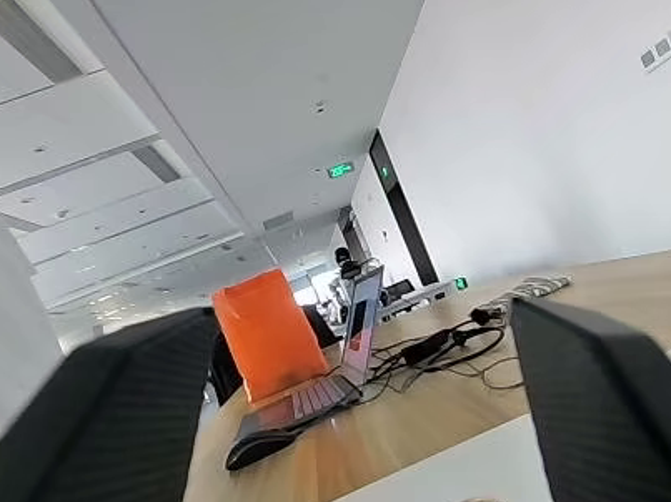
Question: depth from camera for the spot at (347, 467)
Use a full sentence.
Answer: The z-distance from the camera to the spot at (347, 467) is 60.2 cm.

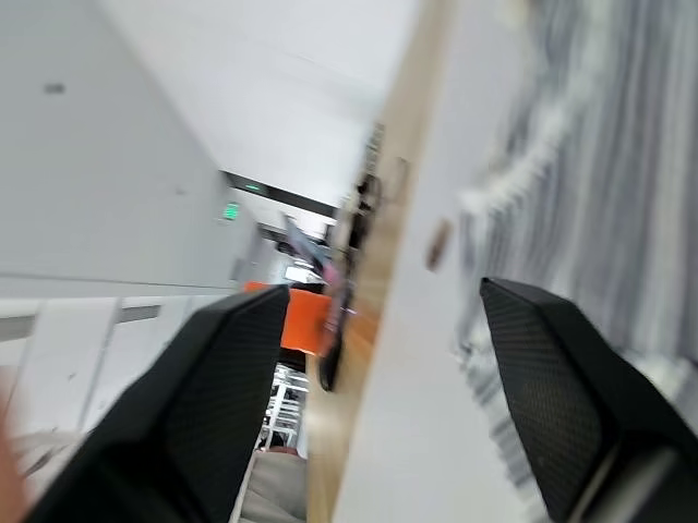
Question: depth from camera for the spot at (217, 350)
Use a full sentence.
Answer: The z-distance from the camera to the spot at (217, 350) is 6.3 cm.

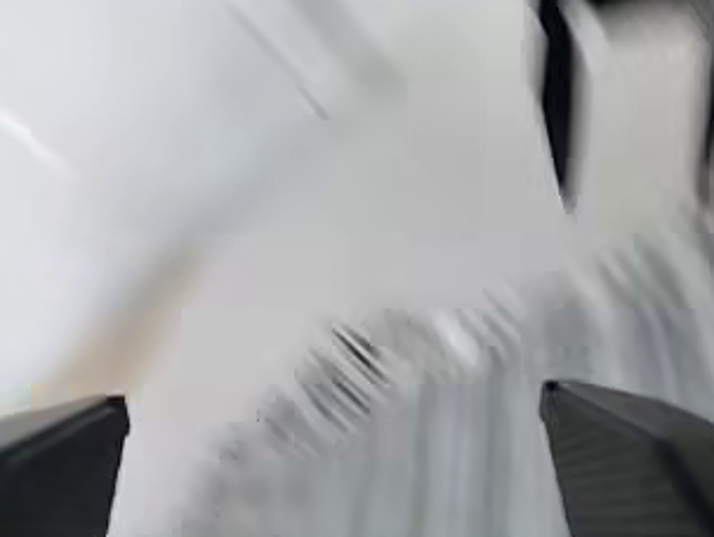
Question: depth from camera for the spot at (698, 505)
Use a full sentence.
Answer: The z-distance from the camera to the spot at (698, 505) is 6.5 cm.

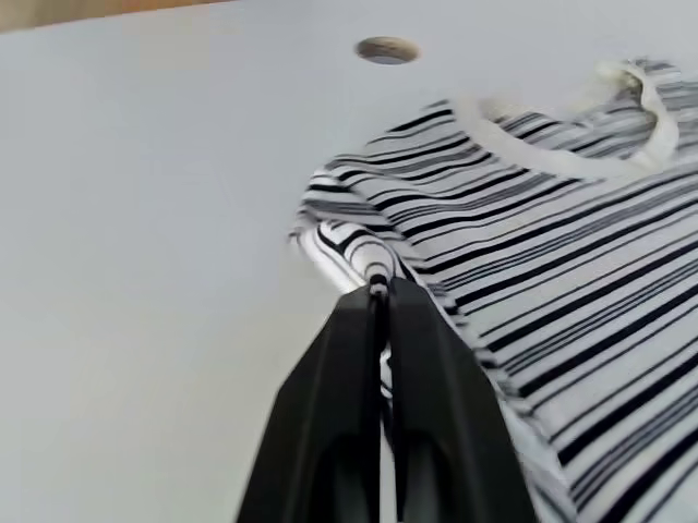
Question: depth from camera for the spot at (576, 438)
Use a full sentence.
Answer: The z-distance from the camera to the spot at (576, 438) is 12.6 cm.

